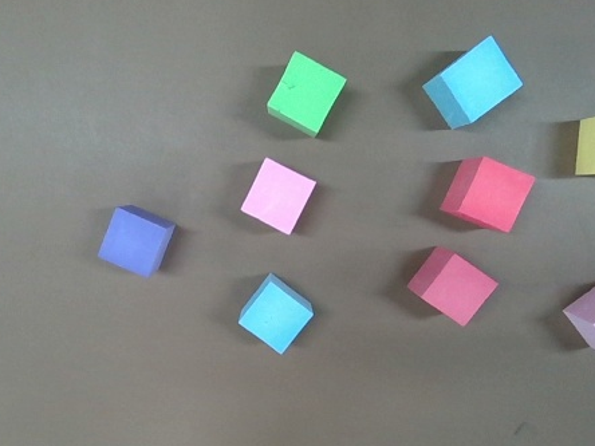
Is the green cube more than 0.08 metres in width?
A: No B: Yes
A
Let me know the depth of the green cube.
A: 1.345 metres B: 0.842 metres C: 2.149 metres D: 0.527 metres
D
